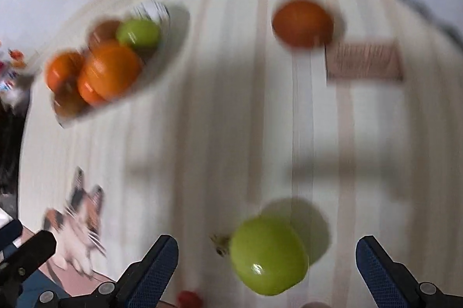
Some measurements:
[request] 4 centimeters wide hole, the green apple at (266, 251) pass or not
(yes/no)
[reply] no
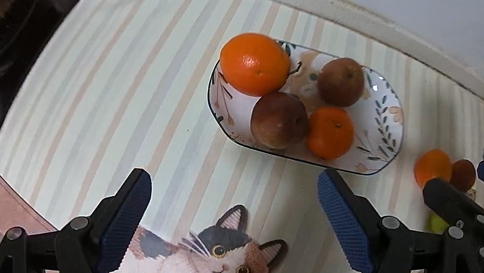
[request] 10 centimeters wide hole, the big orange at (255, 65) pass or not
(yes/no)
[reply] yes
